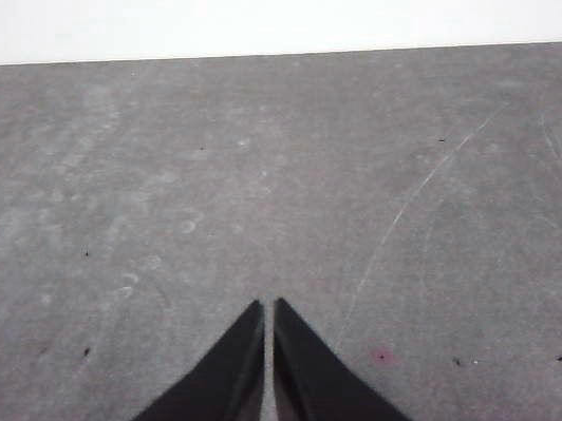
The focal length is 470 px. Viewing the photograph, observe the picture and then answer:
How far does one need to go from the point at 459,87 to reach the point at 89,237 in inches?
16.98

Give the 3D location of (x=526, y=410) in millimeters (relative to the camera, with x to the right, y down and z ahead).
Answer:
(111, 91, 222)

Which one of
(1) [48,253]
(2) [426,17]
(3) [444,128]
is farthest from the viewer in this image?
(2) [426,17]

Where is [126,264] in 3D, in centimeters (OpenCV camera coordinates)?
(-10.2, 3.6, 31.2)

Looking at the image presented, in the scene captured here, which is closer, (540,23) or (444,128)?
(444,128)

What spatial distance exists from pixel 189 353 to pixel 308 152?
0.234m

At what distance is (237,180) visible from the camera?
39.6 cm

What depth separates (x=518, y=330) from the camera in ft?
0.854

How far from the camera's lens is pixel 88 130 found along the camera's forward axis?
487 millimetres

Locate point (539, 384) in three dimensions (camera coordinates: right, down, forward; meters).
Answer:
(0.123, 0.083, 0.233)

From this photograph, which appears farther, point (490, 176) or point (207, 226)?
point (490, 176)

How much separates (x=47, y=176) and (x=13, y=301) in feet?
0.507

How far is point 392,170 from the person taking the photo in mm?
402

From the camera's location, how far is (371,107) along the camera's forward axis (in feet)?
1.678

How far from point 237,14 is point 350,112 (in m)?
0.247

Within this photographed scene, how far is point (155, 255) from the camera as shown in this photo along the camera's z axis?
0.319 meters

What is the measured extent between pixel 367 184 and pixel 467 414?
19.9 centimetres

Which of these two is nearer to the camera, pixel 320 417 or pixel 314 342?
pixel 320 417

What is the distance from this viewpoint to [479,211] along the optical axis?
1.145 feet

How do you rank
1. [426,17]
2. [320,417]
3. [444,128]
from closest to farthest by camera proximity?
[320,417]
[444,128]
[426,17]

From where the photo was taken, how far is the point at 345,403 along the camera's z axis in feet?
0.250

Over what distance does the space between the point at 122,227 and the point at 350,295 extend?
0.174 meters

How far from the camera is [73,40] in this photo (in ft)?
2.152
